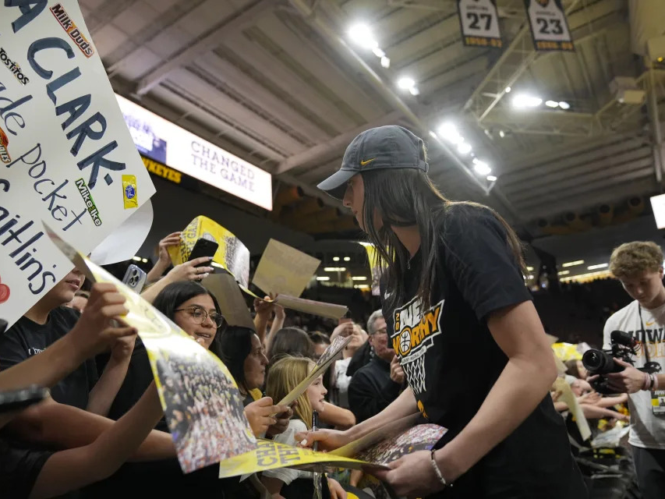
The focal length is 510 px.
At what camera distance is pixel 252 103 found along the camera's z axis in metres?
7.60

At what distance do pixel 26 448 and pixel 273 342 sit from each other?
2.26 metres

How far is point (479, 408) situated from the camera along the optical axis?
1.01 metres

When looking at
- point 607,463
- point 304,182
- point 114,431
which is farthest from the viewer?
point 304,182

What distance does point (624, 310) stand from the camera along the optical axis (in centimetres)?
285

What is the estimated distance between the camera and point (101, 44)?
6.07 metres

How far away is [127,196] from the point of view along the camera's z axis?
129 cm

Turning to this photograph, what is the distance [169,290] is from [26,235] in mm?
884

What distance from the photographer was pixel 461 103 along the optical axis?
793cm

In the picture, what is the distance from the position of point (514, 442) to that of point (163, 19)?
239 inches

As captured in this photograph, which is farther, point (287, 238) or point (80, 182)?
point (287, 238)

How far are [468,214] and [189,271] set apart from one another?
1290mm

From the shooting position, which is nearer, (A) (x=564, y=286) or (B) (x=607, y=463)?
(B) (x=607, y=463)

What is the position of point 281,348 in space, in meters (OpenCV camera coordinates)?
(-0.32, 0.61, 3.17)

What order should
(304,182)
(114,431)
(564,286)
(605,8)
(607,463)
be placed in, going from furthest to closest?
1. (564,286)
2. (304,182)
3. (605,8)
4. (607,463)
5. (114,431)

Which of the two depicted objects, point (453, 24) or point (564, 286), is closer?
point (453, 24)

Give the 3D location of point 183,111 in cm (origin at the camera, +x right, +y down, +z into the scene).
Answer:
(-220, -203, 758)

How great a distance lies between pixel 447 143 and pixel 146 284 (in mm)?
6810

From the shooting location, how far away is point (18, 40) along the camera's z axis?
1.20 m

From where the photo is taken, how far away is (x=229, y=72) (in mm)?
6853

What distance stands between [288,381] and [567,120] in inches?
306

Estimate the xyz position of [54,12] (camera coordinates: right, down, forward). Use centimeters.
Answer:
(-68, -58, 126)

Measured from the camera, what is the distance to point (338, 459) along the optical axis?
87cm
